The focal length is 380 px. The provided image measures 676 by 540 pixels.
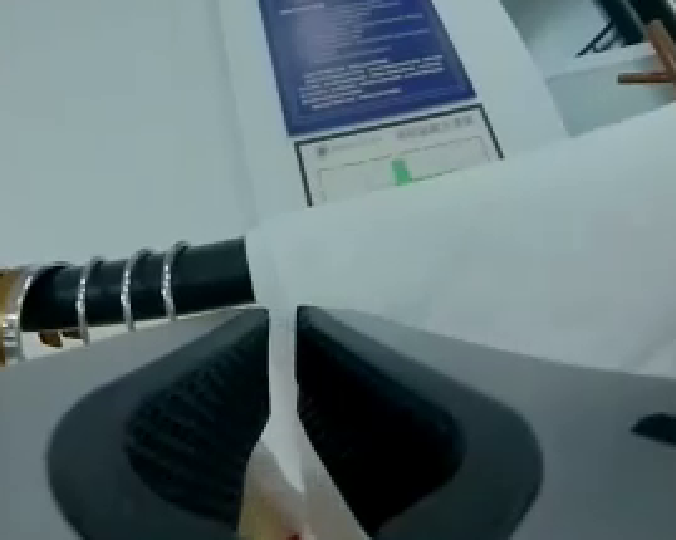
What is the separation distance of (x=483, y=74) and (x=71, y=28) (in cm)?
75.0

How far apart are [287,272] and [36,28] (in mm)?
794

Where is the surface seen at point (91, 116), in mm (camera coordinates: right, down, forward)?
(-396, -221, 498)

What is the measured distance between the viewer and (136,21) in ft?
1.654

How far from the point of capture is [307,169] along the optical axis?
1.691 feet

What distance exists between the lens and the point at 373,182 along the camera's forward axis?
52.2 centimetres

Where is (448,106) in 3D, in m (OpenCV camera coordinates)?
(0.174, -0.235, 0.533)

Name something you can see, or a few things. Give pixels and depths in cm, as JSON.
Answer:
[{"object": "blue notice", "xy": [353, 16], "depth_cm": 52.4}, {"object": "rail", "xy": [126, 287], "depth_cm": 12.9}]

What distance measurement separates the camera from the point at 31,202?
0.492 meters

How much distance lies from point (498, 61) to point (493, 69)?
0.069 feet

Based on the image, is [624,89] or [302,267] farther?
[624,89]

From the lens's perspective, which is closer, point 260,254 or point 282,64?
point 260,254

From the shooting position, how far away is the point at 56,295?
129 millimetres

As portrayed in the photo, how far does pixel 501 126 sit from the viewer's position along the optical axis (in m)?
0.542

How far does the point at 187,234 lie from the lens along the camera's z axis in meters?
0.507

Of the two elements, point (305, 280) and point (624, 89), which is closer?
point (305, 280)

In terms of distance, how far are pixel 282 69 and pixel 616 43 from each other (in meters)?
1.274

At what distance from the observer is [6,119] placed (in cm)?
48.8
